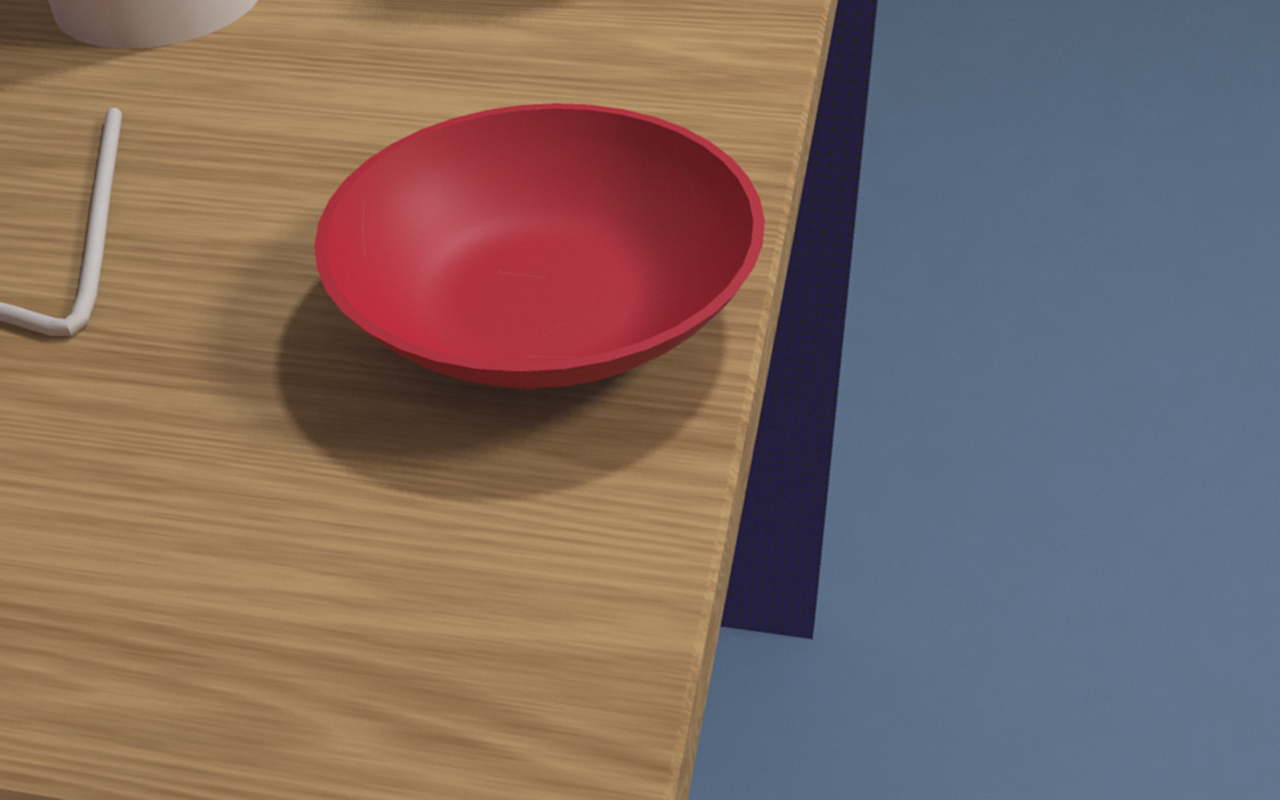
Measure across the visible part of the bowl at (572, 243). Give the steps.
Physical size ~ 11.5 cm
Opposite edges: (316, 259), (763, 232)
Size in the image = sqrt((763 - 316)**2 + (259 - 232)**2) = 448 px
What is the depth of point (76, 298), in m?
0.386
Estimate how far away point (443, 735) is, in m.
0.285
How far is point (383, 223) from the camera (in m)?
0.386
